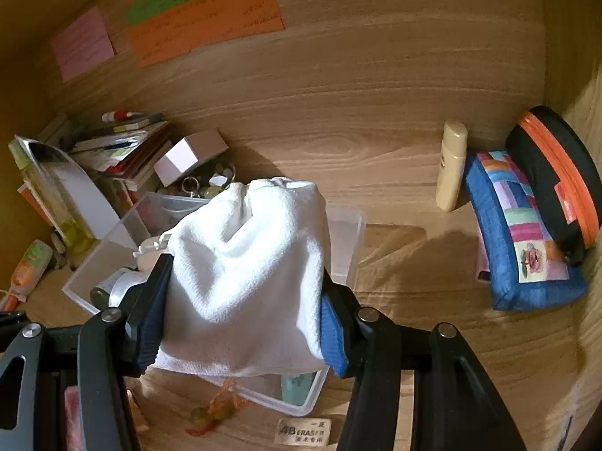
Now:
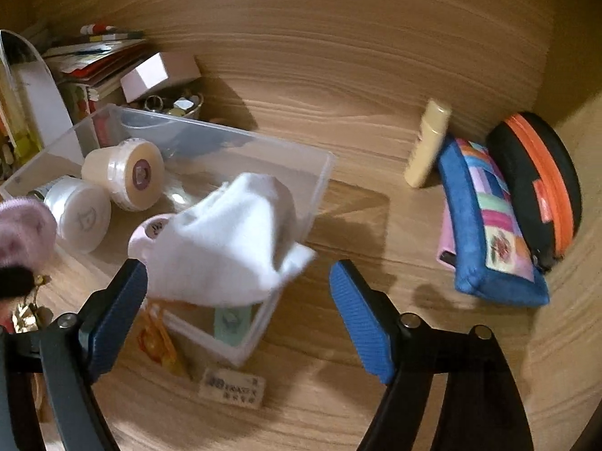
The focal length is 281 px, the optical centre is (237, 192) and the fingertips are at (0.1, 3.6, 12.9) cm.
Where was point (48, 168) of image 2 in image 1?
[106, 262]
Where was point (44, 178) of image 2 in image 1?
[104, 271]
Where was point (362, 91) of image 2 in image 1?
[379, 129]
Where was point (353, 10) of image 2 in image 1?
[353, 53]
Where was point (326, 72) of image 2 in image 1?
[342, 120]
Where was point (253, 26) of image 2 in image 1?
[263, 92]
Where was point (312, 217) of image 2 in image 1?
[355, 266]
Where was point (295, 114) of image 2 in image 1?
[323, 165]
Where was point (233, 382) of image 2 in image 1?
[303, 427]
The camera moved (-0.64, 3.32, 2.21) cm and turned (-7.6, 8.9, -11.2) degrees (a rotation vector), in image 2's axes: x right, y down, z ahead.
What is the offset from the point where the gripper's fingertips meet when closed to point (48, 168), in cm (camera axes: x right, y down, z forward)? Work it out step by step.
In image 1: (106, 262)
Lens distortion: too large to triangulate
Depth by eye ≈ 23.8 cm
Right of the camera ≈ -19.2 cm
Down from the camera ≈ -2.4 cm
Offset = (right, down, depth) - fingertips = (-19.2, -2.4, 23.8) - (0.1, 3.6, 12.9) = (-19.3, -6.0, 10.9) cm
Between the fingers? no
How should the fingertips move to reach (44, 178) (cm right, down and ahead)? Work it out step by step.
In image 1: (104, 271)
Lens distortion: too large to triangulate
Depth by eye ≈ 23.3 cm
Right of the camera ≈ -19.4 cm
Down from the camera ≈ -1.4 cm
Offset = (right, down, depth) - fingertips = (-19.4, -1.4, 23.3) - (0.1, 3.6, 12.9) = (-19.5, -5.0, 10.4) cm
Between the fingers? no
